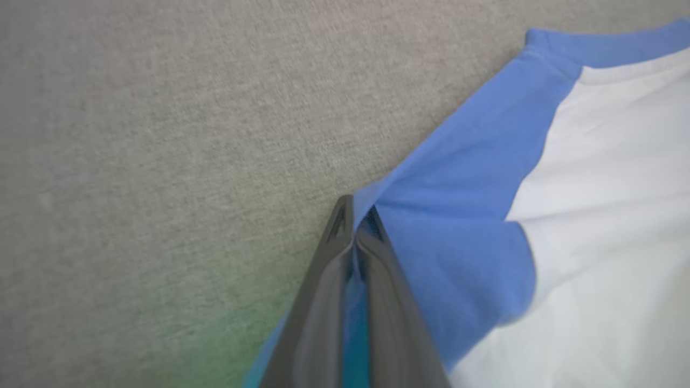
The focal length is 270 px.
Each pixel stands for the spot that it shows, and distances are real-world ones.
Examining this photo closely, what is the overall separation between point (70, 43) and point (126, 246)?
0.318ft

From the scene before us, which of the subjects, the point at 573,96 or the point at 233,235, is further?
the point at 573,96

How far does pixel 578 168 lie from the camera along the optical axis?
11.9cm

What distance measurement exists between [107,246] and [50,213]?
26 mm

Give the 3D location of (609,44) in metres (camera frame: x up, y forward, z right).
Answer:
(0.076, 0.136, 0.145)

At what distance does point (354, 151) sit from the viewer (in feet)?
0.355

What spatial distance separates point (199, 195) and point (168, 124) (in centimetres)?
3.3

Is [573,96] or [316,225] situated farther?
[573,96]

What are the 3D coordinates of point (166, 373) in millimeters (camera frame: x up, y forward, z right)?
(-63, 84, -59)

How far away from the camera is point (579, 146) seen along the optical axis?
122 millimetres

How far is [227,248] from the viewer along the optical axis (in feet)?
0.311

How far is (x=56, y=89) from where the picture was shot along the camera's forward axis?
0.104 metres

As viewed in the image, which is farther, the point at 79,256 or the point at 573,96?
the point at 573,96

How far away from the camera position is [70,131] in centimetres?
9.9

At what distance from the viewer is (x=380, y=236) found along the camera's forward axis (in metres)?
0.086

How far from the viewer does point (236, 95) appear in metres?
0.109

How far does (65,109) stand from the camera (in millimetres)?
102

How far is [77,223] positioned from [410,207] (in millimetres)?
125

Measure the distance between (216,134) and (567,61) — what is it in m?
0.170

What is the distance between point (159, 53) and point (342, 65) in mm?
80

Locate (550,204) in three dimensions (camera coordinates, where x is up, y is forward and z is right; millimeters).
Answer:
(-9, 115, 91)
